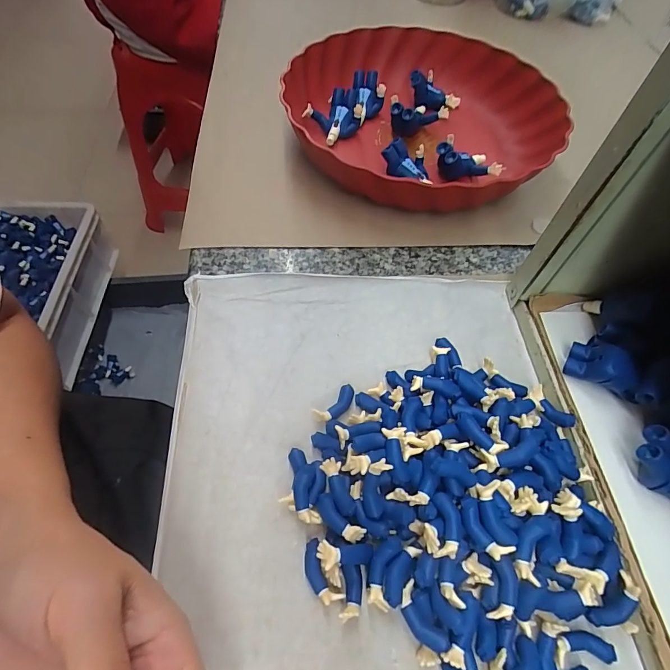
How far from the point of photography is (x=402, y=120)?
37.3 centimetres

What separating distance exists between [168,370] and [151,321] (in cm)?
18.2

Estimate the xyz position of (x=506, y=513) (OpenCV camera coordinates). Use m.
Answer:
(0.081, 0.085, 0.190)

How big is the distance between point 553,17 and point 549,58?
2.45 inches

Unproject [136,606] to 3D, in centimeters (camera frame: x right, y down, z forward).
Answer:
(-7.3, 9.9, 14.7)

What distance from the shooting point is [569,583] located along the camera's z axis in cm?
18.6

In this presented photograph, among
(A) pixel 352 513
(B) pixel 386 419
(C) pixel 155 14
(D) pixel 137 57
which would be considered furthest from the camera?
(D) pixel 137 57

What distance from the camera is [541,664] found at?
0.18 metres

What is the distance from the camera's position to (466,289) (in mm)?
295

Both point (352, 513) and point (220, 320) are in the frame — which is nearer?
point (352, 513)

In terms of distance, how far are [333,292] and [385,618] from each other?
194 millimetres

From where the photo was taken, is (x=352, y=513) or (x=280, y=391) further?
(x=280, y=391)

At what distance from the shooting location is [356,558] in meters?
0.19

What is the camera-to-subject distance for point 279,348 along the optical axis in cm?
26.5

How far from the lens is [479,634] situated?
0.18 metres

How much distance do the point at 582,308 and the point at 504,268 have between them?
62 millimetres

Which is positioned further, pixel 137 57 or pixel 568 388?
pixel 137 57

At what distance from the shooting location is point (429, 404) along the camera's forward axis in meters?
0.24

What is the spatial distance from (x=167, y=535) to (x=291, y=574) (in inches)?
2.62

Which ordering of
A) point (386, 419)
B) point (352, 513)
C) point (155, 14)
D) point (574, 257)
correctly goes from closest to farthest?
point (352, 513)
point (386, 419)
point (574, 257)
point (155, 14)

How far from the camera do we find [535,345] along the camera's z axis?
0.880 ft

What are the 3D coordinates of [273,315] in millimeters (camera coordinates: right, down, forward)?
(-43, -14, 281)

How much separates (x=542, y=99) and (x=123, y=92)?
104.6 cm
